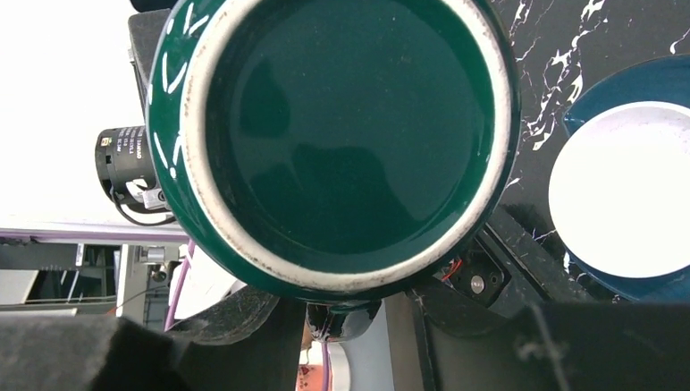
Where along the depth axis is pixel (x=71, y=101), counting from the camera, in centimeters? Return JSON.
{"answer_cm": 55.8}
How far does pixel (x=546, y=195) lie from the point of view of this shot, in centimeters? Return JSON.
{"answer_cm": 36.6}
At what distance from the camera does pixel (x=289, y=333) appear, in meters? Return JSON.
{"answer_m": 0.102}
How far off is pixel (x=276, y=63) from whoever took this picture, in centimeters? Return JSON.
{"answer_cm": 7.9}
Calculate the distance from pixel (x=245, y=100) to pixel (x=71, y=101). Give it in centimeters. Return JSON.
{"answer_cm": 61.6}
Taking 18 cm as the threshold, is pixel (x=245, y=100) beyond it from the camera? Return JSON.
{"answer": false}
